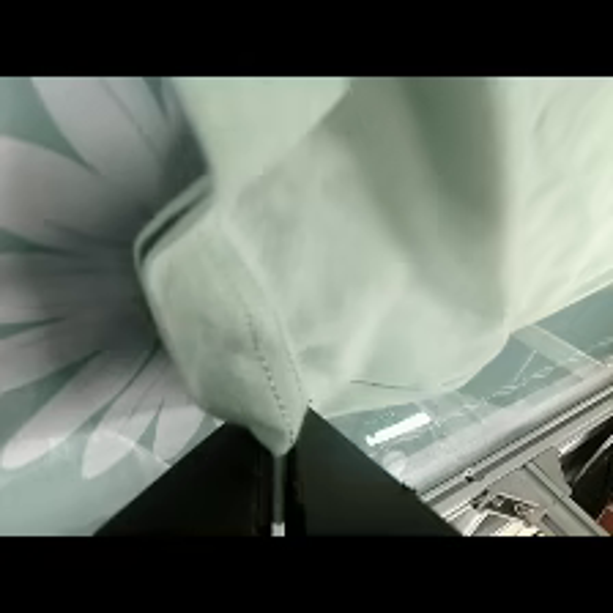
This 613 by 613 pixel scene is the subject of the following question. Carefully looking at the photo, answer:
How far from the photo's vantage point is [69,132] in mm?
100

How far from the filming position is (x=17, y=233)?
10.6cm

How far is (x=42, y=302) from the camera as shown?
0.388 ft

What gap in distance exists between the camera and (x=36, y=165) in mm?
100

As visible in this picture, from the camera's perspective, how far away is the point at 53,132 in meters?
0.098

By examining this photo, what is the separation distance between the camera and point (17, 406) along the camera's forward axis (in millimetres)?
132
